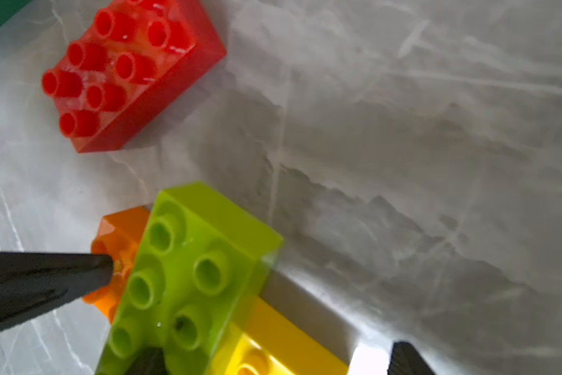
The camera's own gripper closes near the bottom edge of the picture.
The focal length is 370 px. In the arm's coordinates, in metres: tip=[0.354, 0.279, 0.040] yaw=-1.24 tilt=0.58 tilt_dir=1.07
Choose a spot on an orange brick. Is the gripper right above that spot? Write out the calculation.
Orange brick: at (123, 230)
Going straight down, the gripper lands at: (310, 313)
Offset right in the image: about -0.063 m
Offset up in the image: about 0.024 m
Image right, in the arm's axes = (cos(yaw), sin(yaw)) = (cos(-1.24), sin(-1.24)) = (0.325, -0.946)
Image up, in the arm's axes = (-sin(yaw), cos(yaw)) = (0.946, 0.325)
Move = offset right * image right + offset up * image up = -0.063 * (0.325, -0.946) + 0.024 * (0.946, 0.325) = (0.002, 0.067) m
New position = tip + move = (0.354, 0.279) + (0.002, 0.067) = (0.356, 0.346) m
Distance to move = sqrt(0.002^2 + 0.067^2) = 0.067 m
Lined up (within 0.02 m)? 0.067 >= 0.02, so no
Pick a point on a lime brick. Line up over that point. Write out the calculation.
Lime brick: at (194, 279)
Going straight down, the gripper lands at: (310, 313)
Offset right in the image: about -0.017 m
Offset up in the image: about 0.022 m
Image right, in the arm's axes = (cos(yaw), sin(yaw)) = (cos(-1.24), sin(-1.24)) = (0.325, -0.946)
Image up, in the arm's axes = (-sin(yaw), cos(yaw)) = (0.946, 0.325)
Move = offset right * image right + offset up * image up = -0.017 * (0.325, -0.946) + 0.022 * (0.946, 0.325) = (0.015, 0.023) m
New position = tip + move = (0.354, 0.279) + (0.015, 0.023) = (0.369, 0.302) m
Distance to move = sqrt(0.015^2 + 0.023^2) = 0.027 m
Lined up before the move (within 0.02 m)? 0.027 >= 0.02, so no
